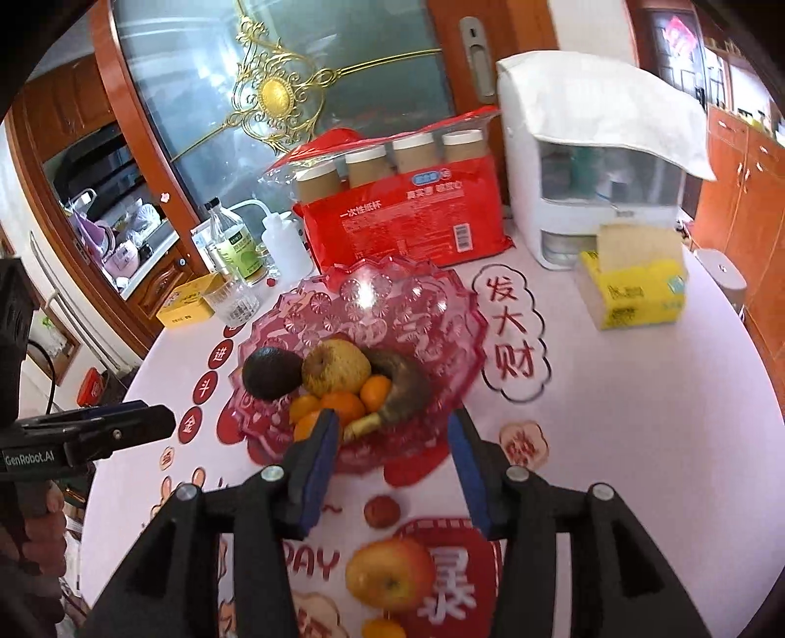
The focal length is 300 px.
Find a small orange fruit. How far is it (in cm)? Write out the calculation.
Position in the image: (374, 390)
Opposite edges: (366, 408), (382, 375)
Size in the image = √((382 - 366)² + (408 - 375)²) = 37 px
Physical size ≈ 3.5 cm
Distance = focal length · physical size / size in the image = 300 · 3.5 / 37 = 28.4 cm
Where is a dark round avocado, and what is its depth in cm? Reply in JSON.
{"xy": [271, 371], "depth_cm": 27.5}
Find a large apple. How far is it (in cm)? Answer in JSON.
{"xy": [391, 574], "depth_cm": 15.5}
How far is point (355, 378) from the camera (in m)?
0.279
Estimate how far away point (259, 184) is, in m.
0.513
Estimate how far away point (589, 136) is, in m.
0.199
